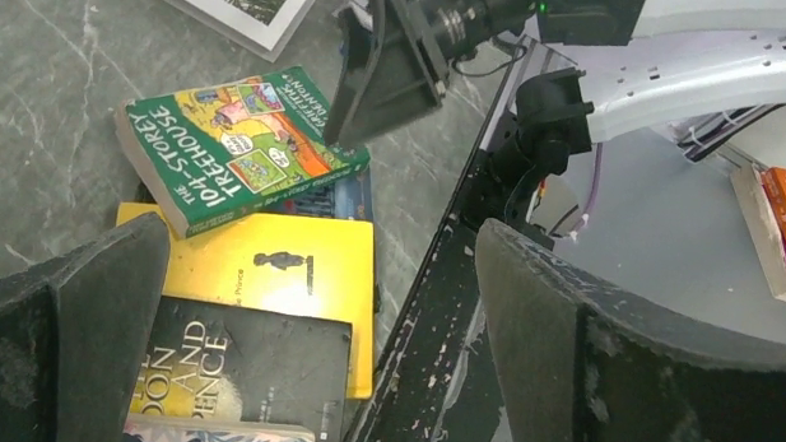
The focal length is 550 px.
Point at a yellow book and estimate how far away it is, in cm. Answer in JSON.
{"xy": [274, 263], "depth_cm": 46.1}
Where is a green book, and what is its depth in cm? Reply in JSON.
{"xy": [226, 150], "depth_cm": 47.5}
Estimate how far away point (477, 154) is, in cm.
66.6
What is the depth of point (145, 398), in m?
0.384
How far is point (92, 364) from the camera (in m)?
0.104
